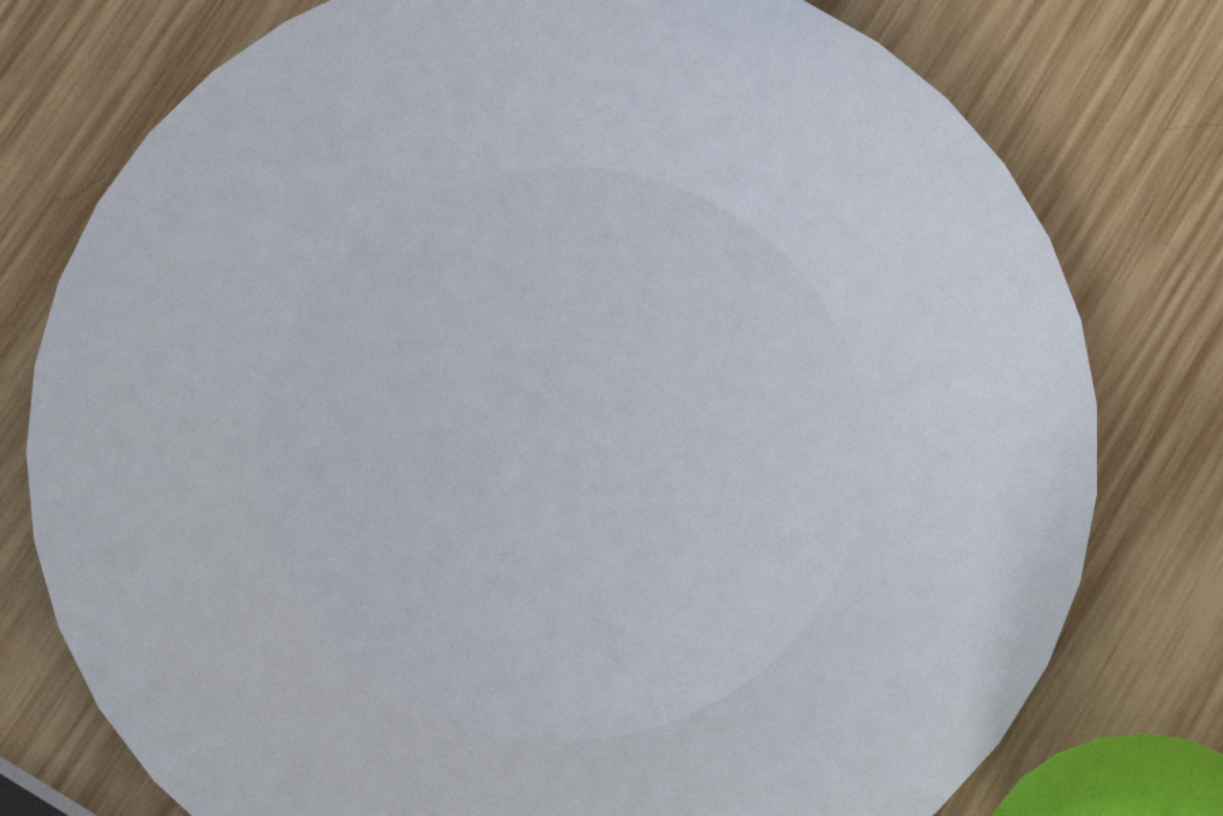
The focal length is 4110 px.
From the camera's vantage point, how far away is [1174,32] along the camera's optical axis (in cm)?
105.0

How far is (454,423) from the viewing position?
100.9 cm

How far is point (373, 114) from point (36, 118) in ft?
0.285

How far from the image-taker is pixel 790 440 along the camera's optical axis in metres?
1.008

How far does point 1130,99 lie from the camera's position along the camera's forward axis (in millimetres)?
1044

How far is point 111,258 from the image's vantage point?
1013 mm

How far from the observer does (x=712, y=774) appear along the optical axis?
3.192ft

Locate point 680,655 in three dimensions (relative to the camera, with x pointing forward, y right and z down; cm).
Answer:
(98.9, 1.7, 6.0)

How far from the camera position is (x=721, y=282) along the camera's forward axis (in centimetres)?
102.2

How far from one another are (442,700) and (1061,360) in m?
0.172

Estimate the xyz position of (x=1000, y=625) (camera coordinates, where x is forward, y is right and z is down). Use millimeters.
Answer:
(980, 93, 52)

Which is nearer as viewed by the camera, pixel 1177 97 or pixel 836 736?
pixel 836 736

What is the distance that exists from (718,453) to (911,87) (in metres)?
0.106

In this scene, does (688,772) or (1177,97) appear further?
(1177,97)

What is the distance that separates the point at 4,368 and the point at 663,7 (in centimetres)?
18.8

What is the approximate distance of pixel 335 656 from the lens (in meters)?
0.988

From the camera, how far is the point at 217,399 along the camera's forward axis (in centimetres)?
100.8

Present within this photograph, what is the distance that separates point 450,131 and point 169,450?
10.9 centimetres

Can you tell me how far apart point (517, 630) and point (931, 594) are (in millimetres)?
100

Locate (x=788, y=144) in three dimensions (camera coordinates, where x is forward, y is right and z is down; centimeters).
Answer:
(102.8, 4.4, -6.6)
